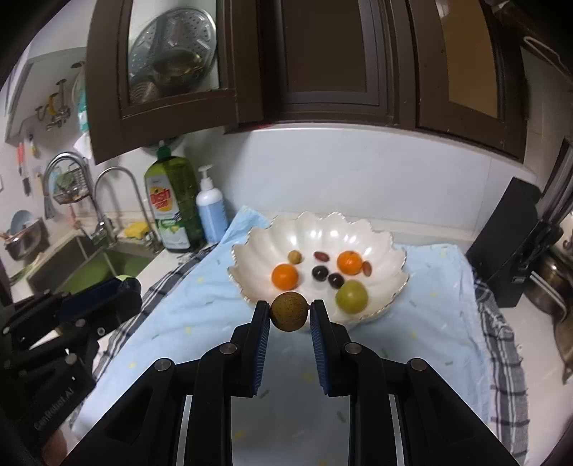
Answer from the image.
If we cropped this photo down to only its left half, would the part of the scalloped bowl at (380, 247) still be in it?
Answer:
no
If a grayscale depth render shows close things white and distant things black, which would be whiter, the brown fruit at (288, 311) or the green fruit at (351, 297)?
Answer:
the brown fruit
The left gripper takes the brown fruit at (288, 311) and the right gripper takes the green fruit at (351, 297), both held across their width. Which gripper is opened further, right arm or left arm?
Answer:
right arm
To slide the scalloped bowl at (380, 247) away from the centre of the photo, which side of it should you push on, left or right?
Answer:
left
